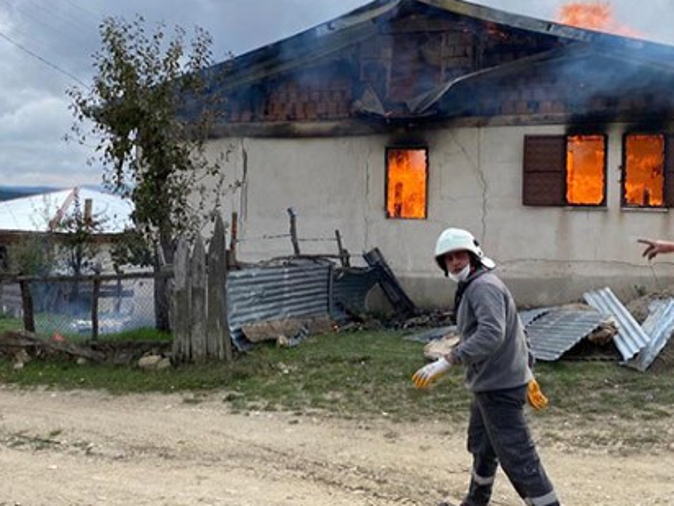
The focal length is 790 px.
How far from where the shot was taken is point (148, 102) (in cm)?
1169

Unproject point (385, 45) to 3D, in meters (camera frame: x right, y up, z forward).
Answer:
(0.89, 3.84, 14.62)

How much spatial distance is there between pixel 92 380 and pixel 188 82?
15.9 ft

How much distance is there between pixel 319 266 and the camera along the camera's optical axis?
12.9m

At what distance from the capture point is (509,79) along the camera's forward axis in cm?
1349

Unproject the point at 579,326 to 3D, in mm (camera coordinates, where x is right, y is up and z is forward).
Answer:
(3163, -958, 10209)

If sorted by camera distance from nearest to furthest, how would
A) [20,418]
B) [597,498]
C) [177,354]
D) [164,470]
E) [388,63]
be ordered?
1. [597,498]
2. [164,470]
3. [20,418]
4. [177,354]
5. [388,63]

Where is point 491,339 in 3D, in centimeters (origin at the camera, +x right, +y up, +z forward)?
(86, -48, 435)

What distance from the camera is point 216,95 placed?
13169mm

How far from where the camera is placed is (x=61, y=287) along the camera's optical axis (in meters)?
12.8

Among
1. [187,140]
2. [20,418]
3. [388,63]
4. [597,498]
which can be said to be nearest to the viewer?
[597,498]

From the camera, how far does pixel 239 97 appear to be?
15.7 m

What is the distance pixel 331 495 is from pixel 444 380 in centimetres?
366

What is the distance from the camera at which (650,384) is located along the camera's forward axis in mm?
8821

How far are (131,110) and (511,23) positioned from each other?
6.39 metres

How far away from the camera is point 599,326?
1007 cm

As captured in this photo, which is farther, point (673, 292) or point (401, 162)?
point (401, 162)

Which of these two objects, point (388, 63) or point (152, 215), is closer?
point (152, 215)

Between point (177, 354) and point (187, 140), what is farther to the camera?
point (187, 140)

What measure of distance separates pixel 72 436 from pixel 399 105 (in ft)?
28.0

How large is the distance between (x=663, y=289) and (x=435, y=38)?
19.3 ft

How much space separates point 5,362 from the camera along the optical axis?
11.8 meters

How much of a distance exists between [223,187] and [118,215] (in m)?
14.2
